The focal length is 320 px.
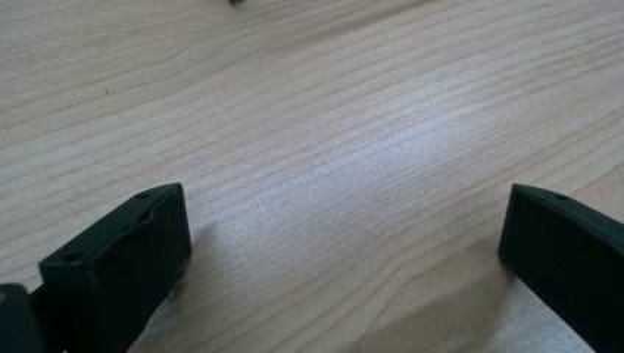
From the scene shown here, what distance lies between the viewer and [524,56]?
0.134 metres

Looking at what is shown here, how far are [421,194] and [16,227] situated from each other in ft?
0.427

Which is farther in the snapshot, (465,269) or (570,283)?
(465,269)

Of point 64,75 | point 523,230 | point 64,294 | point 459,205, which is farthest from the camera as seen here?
point 64,75

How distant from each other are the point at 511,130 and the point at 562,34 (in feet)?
0.207

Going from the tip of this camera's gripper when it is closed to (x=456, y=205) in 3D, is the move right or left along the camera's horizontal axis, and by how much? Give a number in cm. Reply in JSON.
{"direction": "right", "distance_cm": 3.8}

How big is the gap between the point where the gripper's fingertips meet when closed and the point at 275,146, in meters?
0.029

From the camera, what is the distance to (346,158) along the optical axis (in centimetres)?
11.2

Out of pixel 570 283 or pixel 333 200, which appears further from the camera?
pixel 333 200

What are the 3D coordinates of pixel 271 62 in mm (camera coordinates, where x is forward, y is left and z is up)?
(132, 17, 47)

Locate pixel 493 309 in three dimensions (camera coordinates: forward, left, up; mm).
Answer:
(90, -52, -38)

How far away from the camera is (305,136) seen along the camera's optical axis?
4.57 inches

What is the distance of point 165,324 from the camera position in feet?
0.290

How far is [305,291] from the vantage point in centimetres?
9.2

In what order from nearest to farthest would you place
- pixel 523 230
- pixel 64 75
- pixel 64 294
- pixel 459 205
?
pixel 64 294 < pixel 523 230 < pixel 459 205 < pixel 64 75

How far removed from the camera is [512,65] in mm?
132

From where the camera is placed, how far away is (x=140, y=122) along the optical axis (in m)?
0.118

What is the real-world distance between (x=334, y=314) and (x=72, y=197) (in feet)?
0.304

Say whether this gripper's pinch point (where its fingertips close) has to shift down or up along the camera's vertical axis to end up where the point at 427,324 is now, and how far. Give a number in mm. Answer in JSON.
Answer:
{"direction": "down", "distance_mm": 34}

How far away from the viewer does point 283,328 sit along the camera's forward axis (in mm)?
88

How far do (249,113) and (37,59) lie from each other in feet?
0.311

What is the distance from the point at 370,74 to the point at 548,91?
0.071 metres

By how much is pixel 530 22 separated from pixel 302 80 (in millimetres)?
108

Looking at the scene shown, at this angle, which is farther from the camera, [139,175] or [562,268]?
[139,175]

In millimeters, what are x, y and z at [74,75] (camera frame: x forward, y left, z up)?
(128, 96, 41)

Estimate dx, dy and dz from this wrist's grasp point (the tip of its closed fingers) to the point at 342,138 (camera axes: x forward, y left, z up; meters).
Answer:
(0.002, -0.001, 0.021)

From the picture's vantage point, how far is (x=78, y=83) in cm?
12.6
